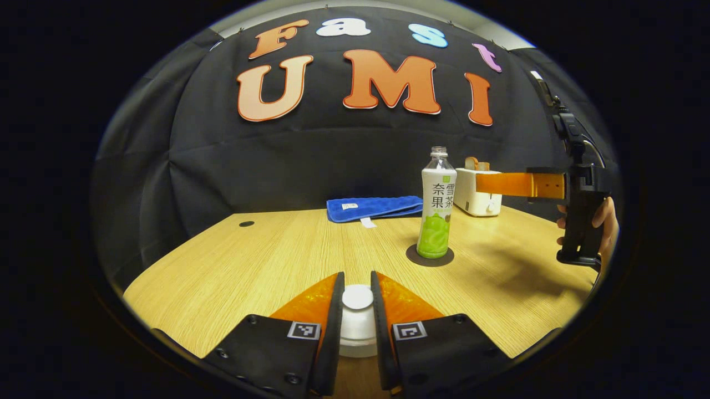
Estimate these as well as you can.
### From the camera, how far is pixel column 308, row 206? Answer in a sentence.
The camera sees pixel column 308, row 206 at a depth of 65.0 centimetres.

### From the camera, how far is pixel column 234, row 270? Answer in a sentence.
The camera sees pixel column 234, row 270 at a depth of 25.5 centimetres.

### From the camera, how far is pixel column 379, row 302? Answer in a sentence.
The camera sees pixel column 379, row 302 at a depth of 9.5 centimetres.

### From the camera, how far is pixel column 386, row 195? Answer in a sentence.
The camera sees pixel column 386, row 195 at a depth of 64.4 centimetres.

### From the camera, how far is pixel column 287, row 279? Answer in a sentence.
The camera sees pixel column 287, row 279 at a depth of 25.6 centimetres.

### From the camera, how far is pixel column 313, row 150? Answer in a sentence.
The camera sees pixel column 313, row 150 at a depth of 57.3 centimetres.

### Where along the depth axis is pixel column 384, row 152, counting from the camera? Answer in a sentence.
Pixel column 384, row 152 appears at a camera distance of 58.5 centimetres.

